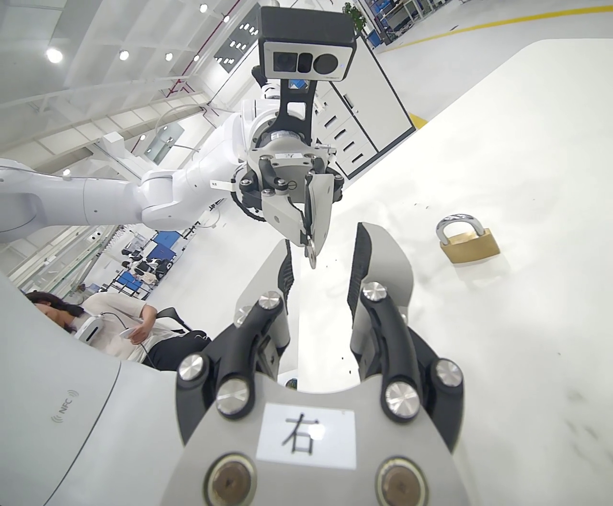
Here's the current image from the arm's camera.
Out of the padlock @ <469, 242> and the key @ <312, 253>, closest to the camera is the key.
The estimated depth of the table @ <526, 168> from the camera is 240 mm.
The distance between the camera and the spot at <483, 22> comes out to 2513 mm.
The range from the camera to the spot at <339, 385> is 240 mm.
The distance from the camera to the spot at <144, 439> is 264 mm.
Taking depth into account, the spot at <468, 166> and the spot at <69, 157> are 5409 mm apart.
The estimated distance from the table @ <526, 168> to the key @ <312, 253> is 262 mm.
